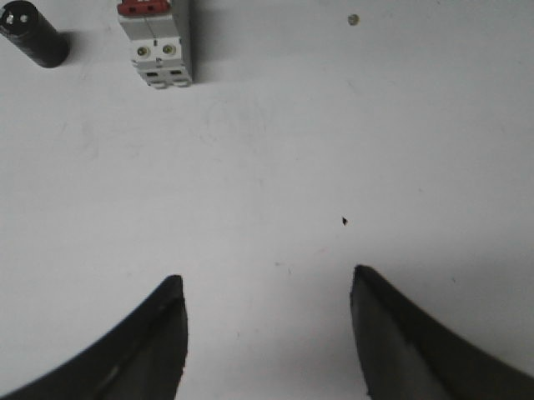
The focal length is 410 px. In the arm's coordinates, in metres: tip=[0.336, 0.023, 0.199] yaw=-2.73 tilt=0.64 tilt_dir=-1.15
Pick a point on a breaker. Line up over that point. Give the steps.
Breaker: pixel (154, 25)
Where the gripper would land: (276, 307)
Gap right in the image ≈ -0.076 m
Gap up in the image ≈ 0.181 m
Image right, in the arm's axes = (cos(yaw), sin(yaw)) = (cos(-2.73), sin(-2.73)) = (-0.916, -0.400)
Image up, in the arm's axes = (-sin(yaw), cos(yaw)) = (0.400, -0.916)
Move = gap right × image right + gap up × image up = -0.076 × (-0.916, -0.400) + 0.181 × (0.400, -0.916) = (0.142, -0.135) m
New position = tip + move = (0.336, 0.023) + (0.142, -0.135) = (0.478, -0.112) m
Length of the move = √(0.142² + (-0.135)²) = 0.196 m
Lined up to begin with (within 0.02 m)? 0.196 ≥ 0.02, so no
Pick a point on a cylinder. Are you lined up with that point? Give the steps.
Cylinder: pixel (22, 24)
Where the gripper would land: (276, 307)
Gap right in the image ≈ -0.172 m
Gap up in the image ≈ 0.194 m
Image right, in the arm's axes = (cos(yaw), sin(yaw)) = (cos(-2.73), sin(-2.73)) = (-0.916, -0.400)
Image up, in the arm's axes = (-sin(yaw), cos(yaw)) = (0.400, -0.916)
Move = gap right × image right + gap up × image up = -0.172 × (-0.916, -0.400) + 0.194 × (0.400, -0.916) = (0.235, -0.109) m
New position = tip + move = (0.336, 0.023) + (0.235, -0.109) = (0.571, -0.086) m
Length of the move = √(0.235² + (-0.109)²) = 0.259 m
Lined up (within 0.02 m)? 0.259 ≥ 0.02, so no
